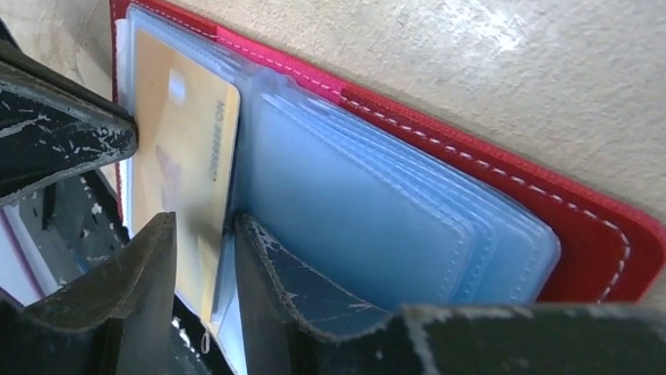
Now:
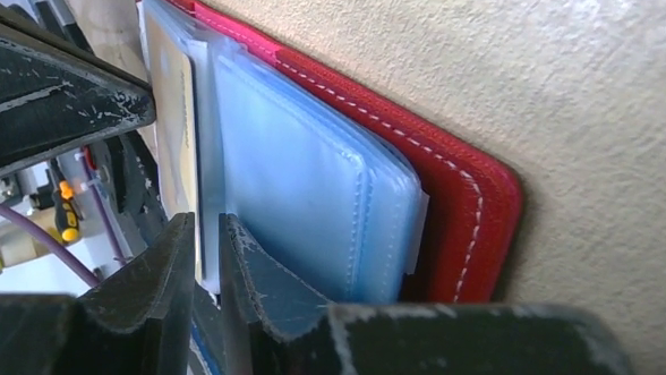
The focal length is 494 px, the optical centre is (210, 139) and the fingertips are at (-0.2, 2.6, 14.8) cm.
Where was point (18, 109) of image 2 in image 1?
out of view
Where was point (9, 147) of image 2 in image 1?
out of view
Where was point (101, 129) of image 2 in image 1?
[76, 165]
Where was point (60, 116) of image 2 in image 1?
[30, 151]
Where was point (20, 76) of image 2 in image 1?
out of view
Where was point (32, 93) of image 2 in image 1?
[1, 130]
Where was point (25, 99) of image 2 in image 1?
out of view
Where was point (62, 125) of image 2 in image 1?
[32, 161]
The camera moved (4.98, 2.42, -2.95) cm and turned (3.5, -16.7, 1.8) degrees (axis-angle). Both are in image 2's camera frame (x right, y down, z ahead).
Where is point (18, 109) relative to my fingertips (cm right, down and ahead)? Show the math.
In image 1: out of view, so can't triangulate
Estimated depth ≈ 18.2 cm
Right of the camera = (x − centre x) × depth / focal length = (18 − 210) × 18.2 / 494 = -7.1 cm
Down from the camera = (y − centre y) × depth / focal length = (109 − 139) × 18.2 / 494 = -1.1 cm
From the fingertips = (right, down, depth) − fingertips = (-7.1, -1.1, 18.2) − (-0.2, 2.6, 14.8) = (-6.9, -3.7, 3.4) cm
Would closing now pinch that exact spot? no
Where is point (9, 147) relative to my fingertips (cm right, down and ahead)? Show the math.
In image 1: out of view, so can't triangulate
Estimated depth ≈ 18.7 cm
Right of the camera = (x − centre x) × depth / focal length = (9 − 210) × 18.7 / 494 = -7.6 cm
Down from the camera = (y − centre y) × depth / focal length = (147 − 139) × 18.7 / 494 = 0.3 cm
From the fingertips = (right, down, depth) − fingertips = (-7.6, 0.3, 18.7) − (-0.2, 2.6, 14.8) = (-7.4, -2.3, 3.9) cm
Would closing now pinch that exact spot? no
